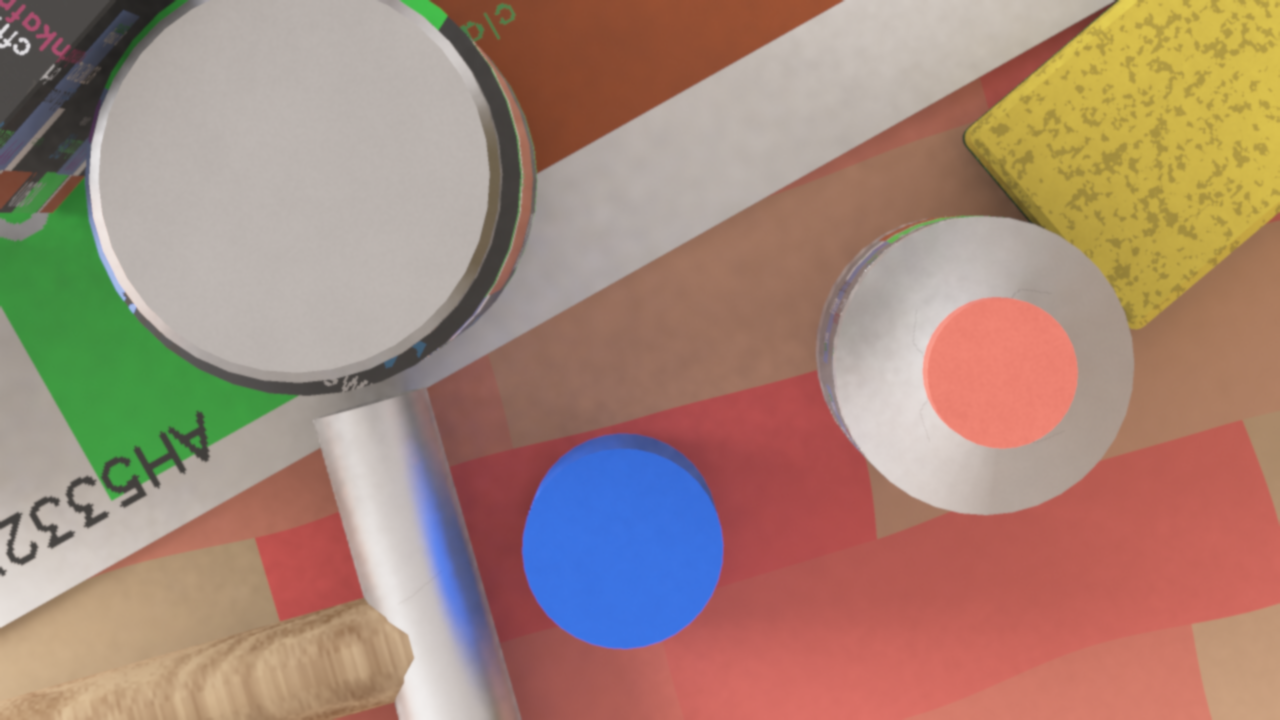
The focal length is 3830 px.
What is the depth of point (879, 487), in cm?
89.2
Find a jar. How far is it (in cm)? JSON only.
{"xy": [308, 187], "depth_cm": 73.8}
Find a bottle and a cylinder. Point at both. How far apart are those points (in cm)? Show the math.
Bottle: pixel (976, 361), depth ≈ 76.4 cm
Cylinder: pixel (623, 542), depth ≈ 83.3 cm
Difference in the image plane ≈ 8.1 cm
Depth difference = 83.3 − 76.4 = 6.9 cm
Straight-line distance = √(difference in the image plane² + depth difference²) = √(8.1² + 6.9²) = 10.6 cm
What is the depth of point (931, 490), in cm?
79.9
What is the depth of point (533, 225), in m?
0.89
